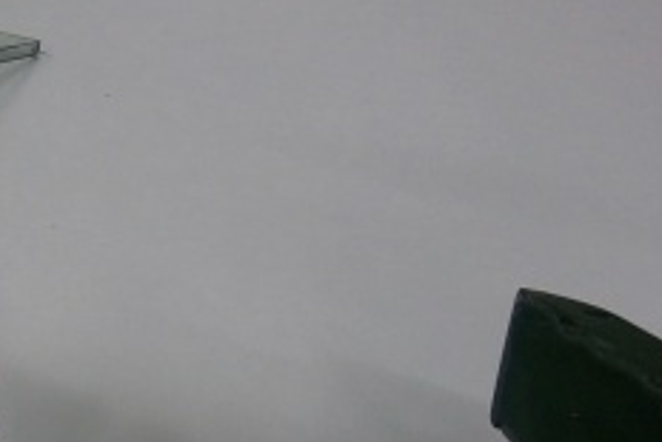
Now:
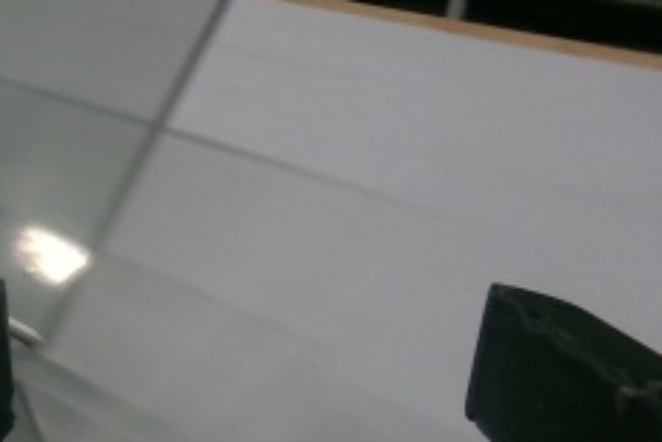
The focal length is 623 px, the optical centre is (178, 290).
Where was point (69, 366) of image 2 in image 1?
out of view
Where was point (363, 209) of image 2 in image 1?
[143, 48]
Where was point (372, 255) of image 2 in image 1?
[147, 80]
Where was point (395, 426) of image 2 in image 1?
[153, 199]
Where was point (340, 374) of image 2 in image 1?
[106, 166]
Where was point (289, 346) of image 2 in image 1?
[60, 149]
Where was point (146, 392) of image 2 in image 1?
out of view
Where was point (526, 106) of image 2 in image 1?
out of view
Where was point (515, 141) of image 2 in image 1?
out of view
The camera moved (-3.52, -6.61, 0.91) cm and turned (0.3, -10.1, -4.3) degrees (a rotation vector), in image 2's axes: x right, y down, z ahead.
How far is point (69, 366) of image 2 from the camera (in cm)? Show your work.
Match in image 1: out of view, so can't triangulate
Depth by eye ~ 20.1 cm
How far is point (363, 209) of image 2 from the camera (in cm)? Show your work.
Match in image 1: (143, 48)
Lens distortion: small
With the camera's turn undone = (143, 48) rotated by (-0.3, 10.1, 4.3) degrees = (271, 52)
Disparity in y = 52 - 209 = -157 px
Pixels from centre = 52 - 290 = -238 px
Depth = (focal length * move down - pixels from centre * move ahead) / disparity = (623 * (-6.61) - (-238) * 0.91) / (-157) = (-4118.03 - (-216.58)) / (-157) = -3901.45 / (-157) = 24.8 cm
